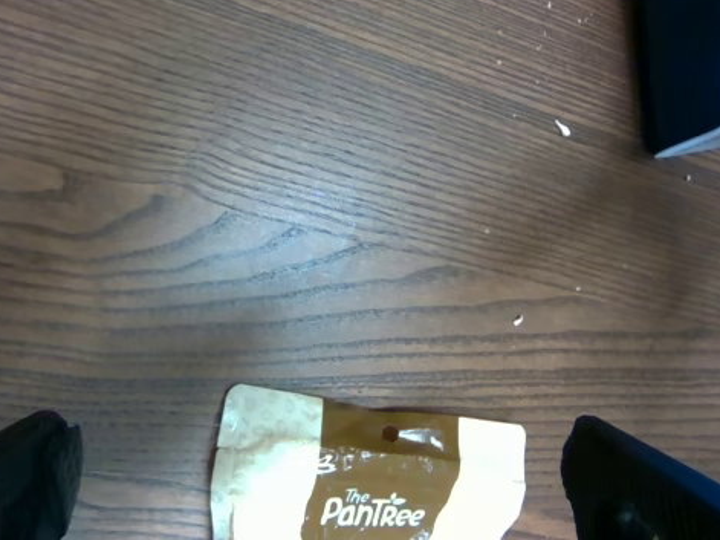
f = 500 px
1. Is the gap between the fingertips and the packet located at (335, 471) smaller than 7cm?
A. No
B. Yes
A
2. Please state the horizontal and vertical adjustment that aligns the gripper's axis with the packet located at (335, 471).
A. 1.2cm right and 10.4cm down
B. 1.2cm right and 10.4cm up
A
